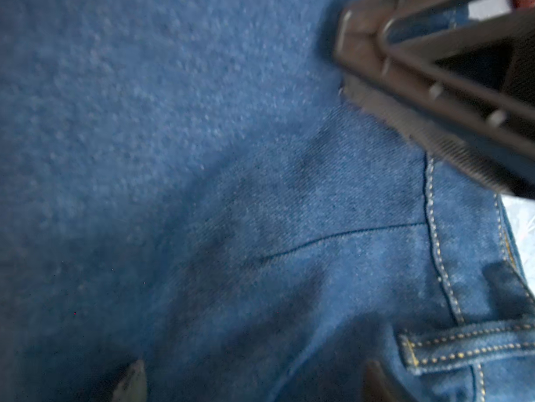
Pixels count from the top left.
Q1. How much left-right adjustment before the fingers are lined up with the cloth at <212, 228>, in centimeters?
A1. Left: 1.5 centimeters.

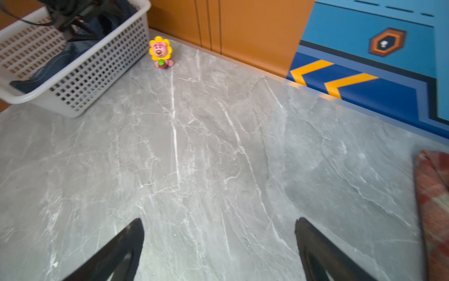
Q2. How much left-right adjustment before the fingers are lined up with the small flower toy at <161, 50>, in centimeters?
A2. Left: 14.0 centimeters.

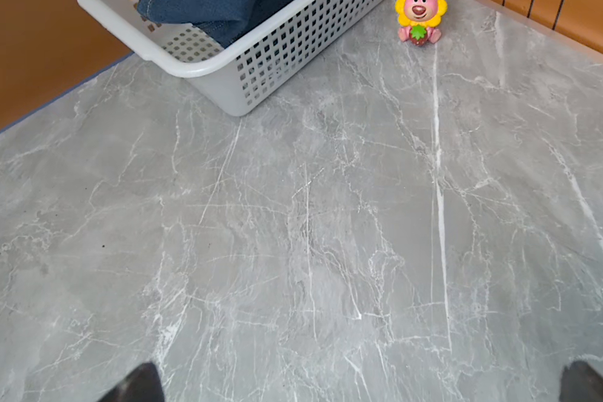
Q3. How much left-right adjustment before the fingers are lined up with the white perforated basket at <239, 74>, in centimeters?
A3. Left: 10.8 centimeters.

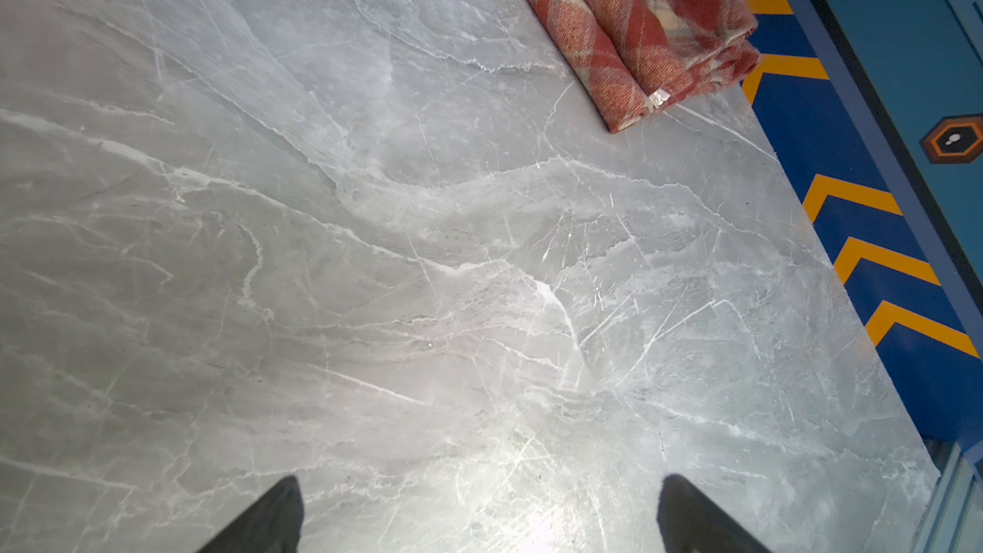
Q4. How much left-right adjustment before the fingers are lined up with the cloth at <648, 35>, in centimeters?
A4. Right: 13.6 centimeters.

